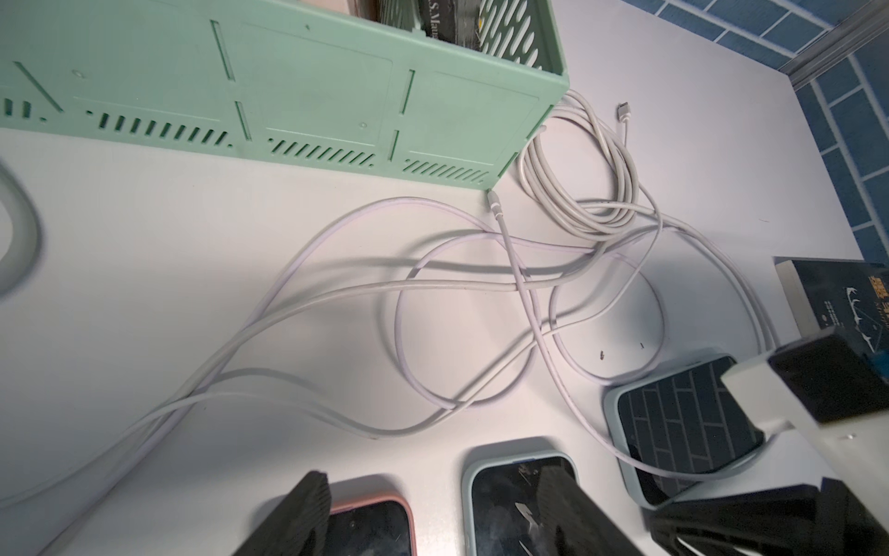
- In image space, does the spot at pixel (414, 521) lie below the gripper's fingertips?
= Yes.
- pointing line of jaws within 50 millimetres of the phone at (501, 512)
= No.
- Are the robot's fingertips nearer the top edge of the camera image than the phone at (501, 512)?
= Yes.
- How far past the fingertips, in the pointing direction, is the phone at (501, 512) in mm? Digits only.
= 41
